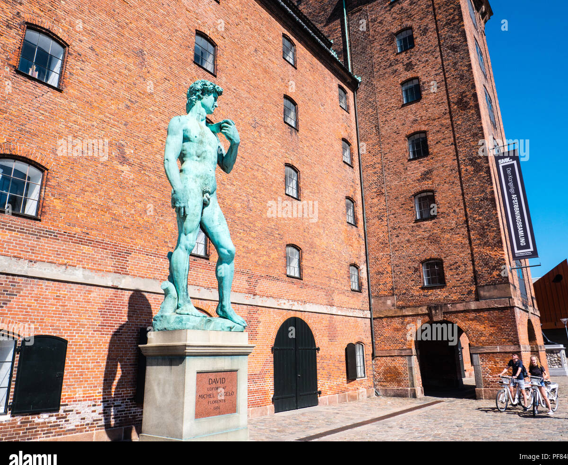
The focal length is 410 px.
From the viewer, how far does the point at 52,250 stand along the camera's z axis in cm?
845

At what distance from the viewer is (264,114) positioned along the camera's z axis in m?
15.2

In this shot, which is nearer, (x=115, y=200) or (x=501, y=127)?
(x=115, y=200)

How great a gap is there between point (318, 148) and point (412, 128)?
5.21 meters

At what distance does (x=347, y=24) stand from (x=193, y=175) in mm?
21151

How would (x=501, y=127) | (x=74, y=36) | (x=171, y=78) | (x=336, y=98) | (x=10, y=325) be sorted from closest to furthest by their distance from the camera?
(x=10, y=325)
(x=74, y=36)
(x=171, y=78)
(x=336, y=98)
(x=501, y=127)

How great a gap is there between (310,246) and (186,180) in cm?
1016

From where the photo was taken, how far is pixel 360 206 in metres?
20.2

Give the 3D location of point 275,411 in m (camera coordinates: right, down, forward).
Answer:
(-0.26, 5.62, 12.81)

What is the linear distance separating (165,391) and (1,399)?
13.8ft

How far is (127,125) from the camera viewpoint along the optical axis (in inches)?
410

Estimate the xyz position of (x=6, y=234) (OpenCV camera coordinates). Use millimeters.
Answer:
(-5312, 32, 7931)

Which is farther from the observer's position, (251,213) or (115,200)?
(251,213)

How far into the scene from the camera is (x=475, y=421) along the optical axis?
1061 centimetres

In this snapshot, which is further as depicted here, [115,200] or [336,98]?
[336,98]

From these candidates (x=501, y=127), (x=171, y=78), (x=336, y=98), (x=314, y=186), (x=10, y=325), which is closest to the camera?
(x=10, y=325)

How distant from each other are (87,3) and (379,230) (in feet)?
47.9

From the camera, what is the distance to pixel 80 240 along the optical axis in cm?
896

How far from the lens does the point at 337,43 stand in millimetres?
23511

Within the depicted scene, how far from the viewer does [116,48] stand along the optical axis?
10552 millimetres

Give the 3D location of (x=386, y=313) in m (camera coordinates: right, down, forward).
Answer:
(4.73, 3.70, 18.64)

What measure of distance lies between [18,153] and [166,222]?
3623 millimetres

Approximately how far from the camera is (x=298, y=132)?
16864 mm
